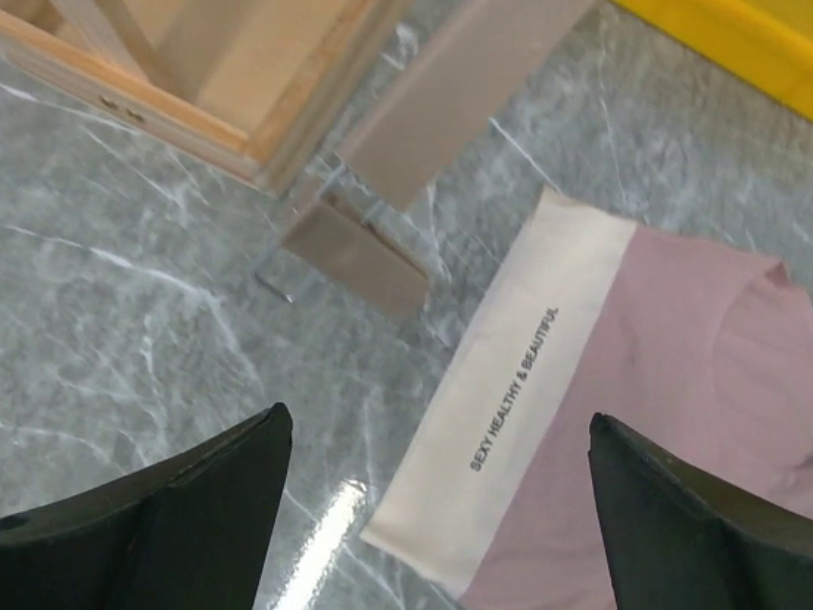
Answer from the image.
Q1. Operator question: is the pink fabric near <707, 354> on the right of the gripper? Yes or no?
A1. Yes.

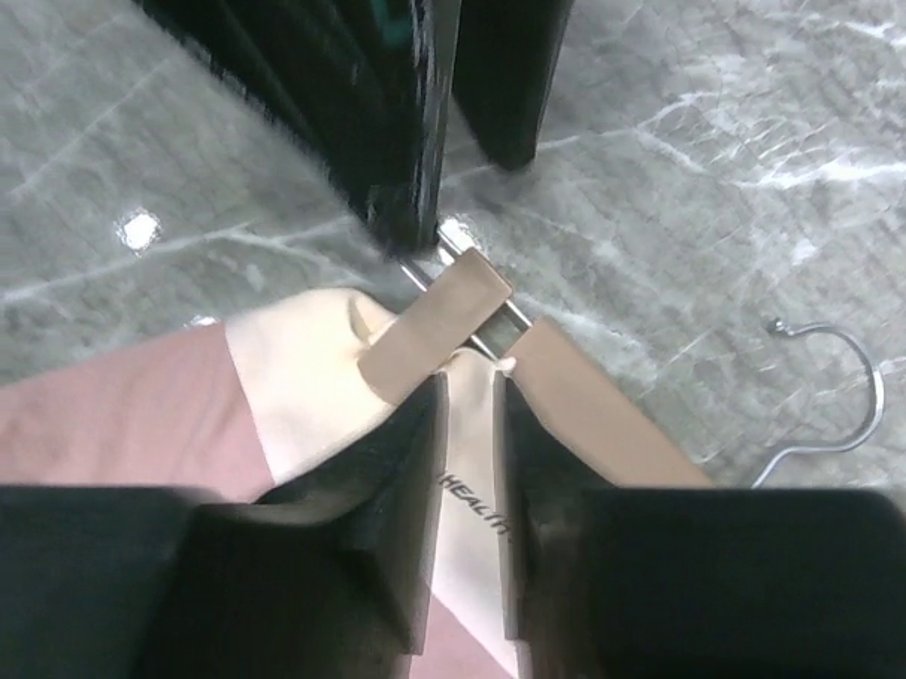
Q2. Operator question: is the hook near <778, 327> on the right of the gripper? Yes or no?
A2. Yes.

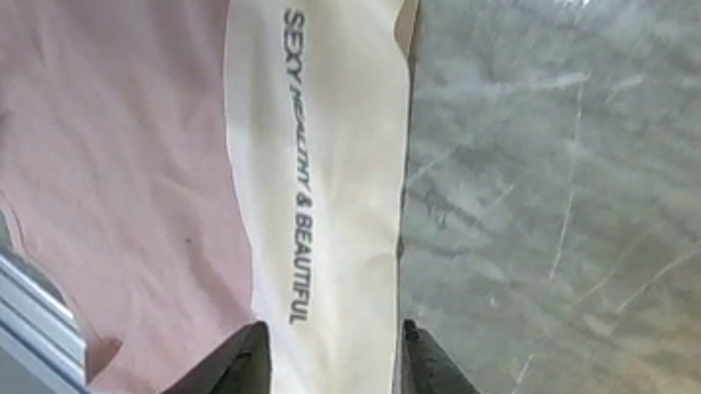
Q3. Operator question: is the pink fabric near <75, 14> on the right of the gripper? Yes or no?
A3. No.

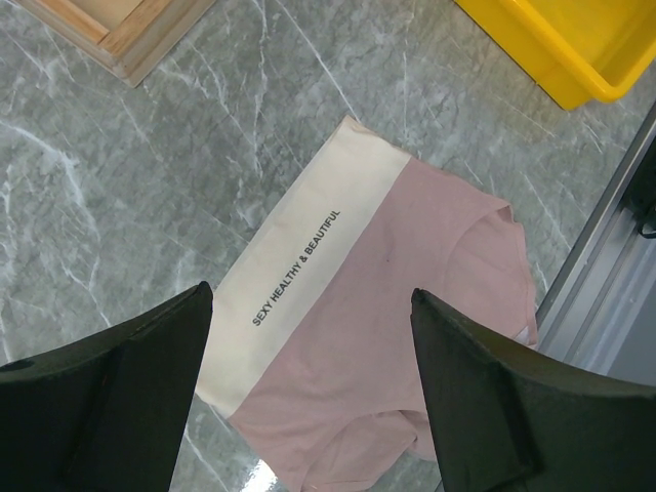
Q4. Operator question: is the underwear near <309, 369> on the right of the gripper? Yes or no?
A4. No.

